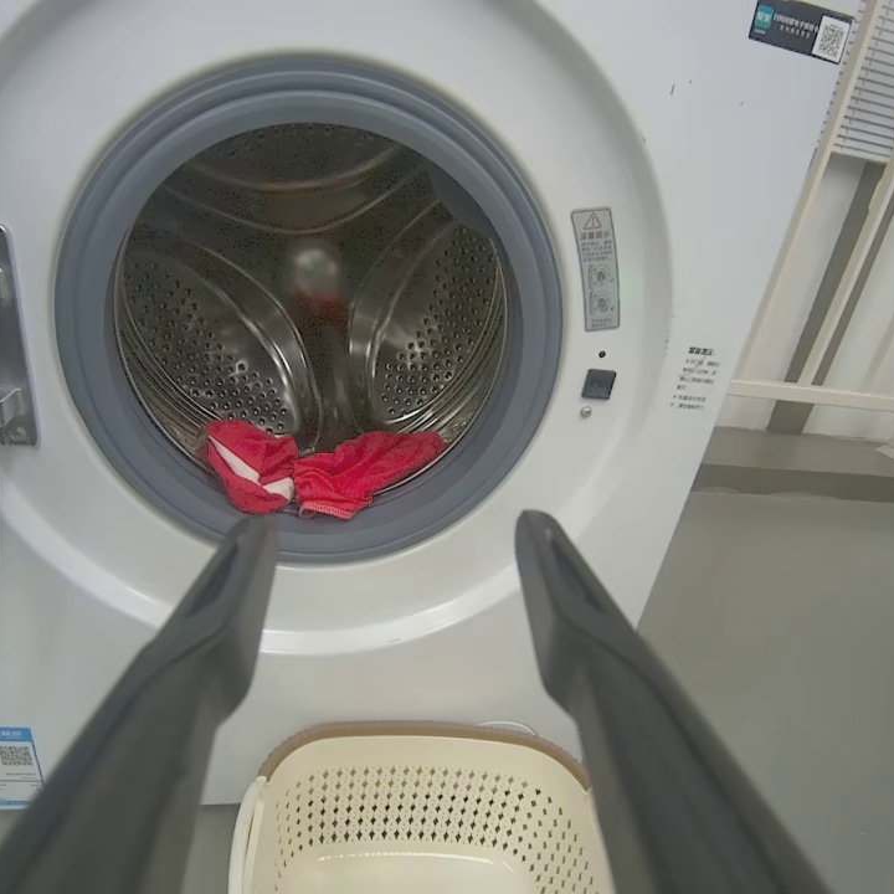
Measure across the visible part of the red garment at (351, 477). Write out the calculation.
True span ≈ 13.4 cm
Edges: (299, 499), (441, 441)
Span in pixels = √((441 − 299)² + (499 − 441)²) = 153 px
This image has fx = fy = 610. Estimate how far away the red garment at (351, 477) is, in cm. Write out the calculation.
Depth = focal length × true span ÷ span in pixels = 610 × 13.4 ÷ 153 = 53.4 cm
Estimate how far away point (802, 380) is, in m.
1.33
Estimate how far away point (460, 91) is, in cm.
33.7
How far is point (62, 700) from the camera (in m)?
0.49
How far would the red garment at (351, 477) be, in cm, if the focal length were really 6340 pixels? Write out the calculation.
Depth = focal length × true span ÷ span in pixels = 6340 × 13.4 ÷ 153 = 555.3 cm
